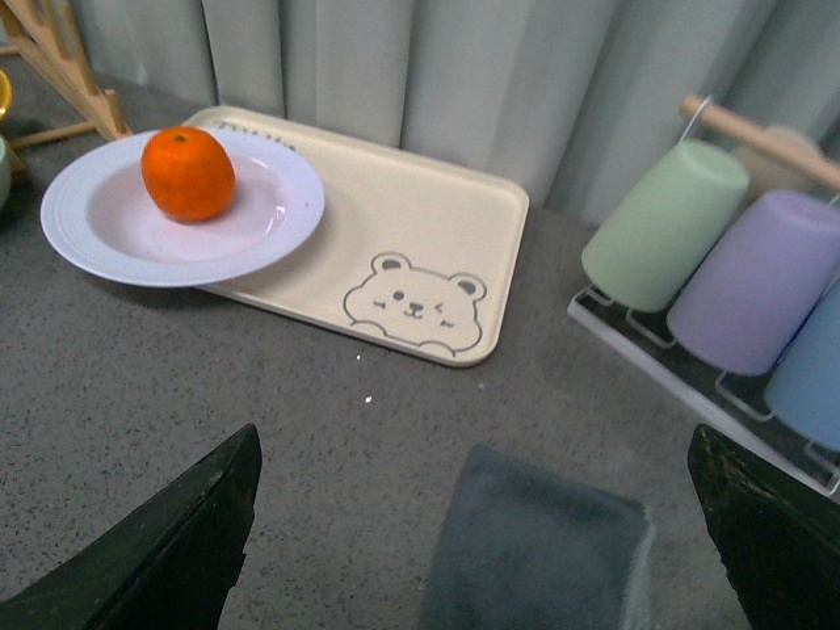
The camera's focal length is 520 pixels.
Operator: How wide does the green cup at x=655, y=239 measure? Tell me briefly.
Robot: About 66 mm, judging by the image.
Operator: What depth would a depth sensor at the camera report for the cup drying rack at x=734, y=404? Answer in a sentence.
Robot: That's 394 mm.
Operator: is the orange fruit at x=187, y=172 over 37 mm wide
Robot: Yes
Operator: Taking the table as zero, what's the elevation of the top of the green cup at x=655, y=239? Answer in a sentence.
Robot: It reaches 162 mm.
